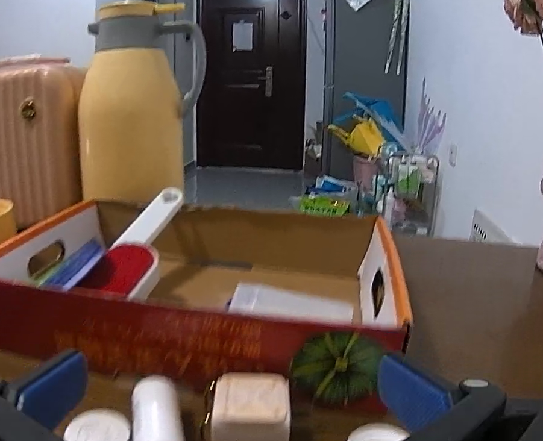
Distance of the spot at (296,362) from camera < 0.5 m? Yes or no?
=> yes
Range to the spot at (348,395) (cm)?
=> approx. 26.3 cm
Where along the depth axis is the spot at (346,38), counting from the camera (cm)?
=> approx. 282.0 cm
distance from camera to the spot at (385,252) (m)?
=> approx. 0.383 m
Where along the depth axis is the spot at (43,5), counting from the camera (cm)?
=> approx. 245.5 cm
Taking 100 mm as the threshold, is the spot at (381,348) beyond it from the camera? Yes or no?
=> yes
